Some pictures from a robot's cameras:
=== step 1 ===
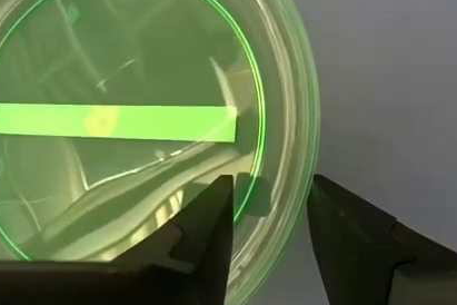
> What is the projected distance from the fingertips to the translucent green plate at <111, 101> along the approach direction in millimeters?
about 31 mm
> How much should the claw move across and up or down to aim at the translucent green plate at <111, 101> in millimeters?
56 mm left, 18 mm up
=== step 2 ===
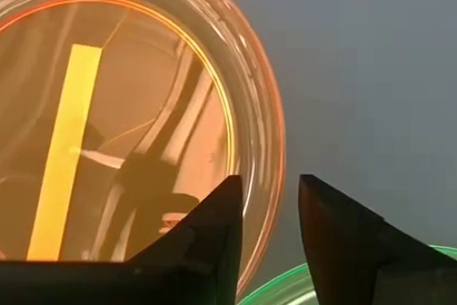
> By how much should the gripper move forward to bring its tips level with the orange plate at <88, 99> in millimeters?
about 36 mm
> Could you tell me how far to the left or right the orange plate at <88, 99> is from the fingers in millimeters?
67 mm left
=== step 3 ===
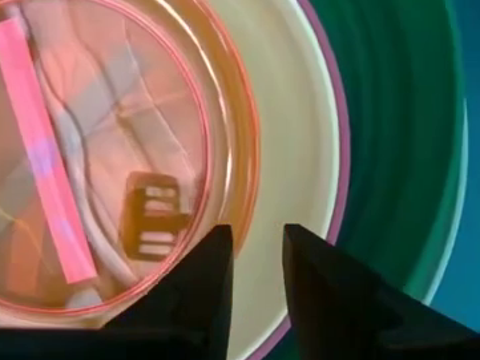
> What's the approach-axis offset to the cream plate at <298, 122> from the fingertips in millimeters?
about 44 mm
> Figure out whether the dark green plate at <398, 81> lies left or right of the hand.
right
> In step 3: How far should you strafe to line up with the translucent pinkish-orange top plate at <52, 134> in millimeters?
68 mm left
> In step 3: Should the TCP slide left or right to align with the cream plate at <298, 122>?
right
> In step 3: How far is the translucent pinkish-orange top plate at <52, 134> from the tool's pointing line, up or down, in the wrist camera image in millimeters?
14 mm up
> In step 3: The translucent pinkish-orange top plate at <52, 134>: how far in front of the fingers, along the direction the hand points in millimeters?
about 51 mm
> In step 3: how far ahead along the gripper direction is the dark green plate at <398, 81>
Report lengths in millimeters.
about 56 mm
